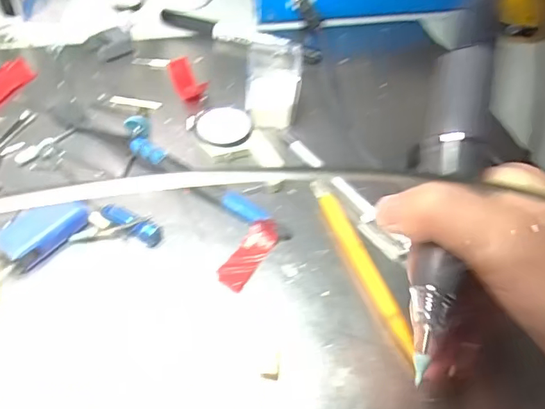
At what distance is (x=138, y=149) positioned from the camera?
1.002 feet

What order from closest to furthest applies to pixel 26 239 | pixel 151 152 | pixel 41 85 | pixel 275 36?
pixel 26 239, pixel 151 152, pixel 41 85, pixel 275 36

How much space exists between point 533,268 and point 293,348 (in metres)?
0.119

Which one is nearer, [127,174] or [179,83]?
[127,174]

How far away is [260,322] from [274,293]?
1.9 centimetres

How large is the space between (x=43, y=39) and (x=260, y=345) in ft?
1.079

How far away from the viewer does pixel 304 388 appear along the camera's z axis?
0.751 ft

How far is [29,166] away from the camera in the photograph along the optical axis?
12.09 inches

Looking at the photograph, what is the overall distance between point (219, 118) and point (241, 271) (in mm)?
117

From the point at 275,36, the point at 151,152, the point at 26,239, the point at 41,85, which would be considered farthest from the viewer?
the point at 275,36

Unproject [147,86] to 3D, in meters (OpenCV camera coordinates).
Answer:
(-0.094, -0.089, 0.367)

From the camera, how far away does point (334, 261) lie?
0.900 ft

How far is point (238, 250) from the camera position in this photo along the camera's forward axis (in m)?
0.274

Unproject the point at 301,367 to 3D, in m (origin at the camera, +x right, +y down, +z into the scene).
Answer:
(0.014, 0.078, 0.235)

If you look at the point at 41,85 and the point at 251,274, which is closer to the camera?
the point at 251,274

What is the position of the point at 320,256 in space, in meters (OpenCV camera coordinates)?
(0.027, 0.029, 0.276)

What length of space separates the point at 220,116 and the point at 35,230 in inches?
5.37

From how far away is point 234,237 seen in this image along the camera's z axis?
0.925ft

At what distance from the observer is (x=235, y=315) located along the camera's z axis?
250 millimetres

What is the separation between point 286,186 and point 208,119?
7.4cm

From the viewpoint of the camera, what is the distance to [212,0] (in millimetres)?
454

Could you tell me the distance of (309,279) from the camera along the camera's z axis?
0.268m

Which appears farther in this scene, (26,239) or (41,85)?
(41,85)
